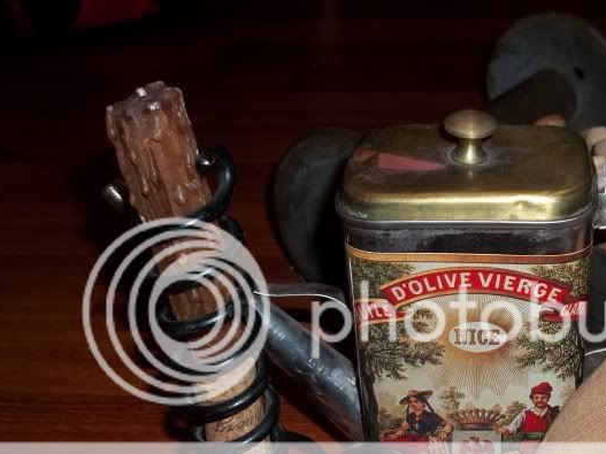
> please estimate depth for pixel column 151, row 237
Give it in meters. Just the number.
0.509
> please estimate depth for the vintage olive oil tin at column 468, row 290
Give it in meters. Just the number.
0.536
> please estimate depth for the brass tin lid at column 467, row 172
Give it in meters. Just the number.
0.520
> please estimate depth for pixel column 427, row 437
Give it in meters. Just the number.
0.587
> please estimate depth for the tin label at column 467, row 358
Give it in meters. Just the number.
0.556
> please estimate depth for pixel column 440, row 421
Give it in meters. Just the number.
0.579
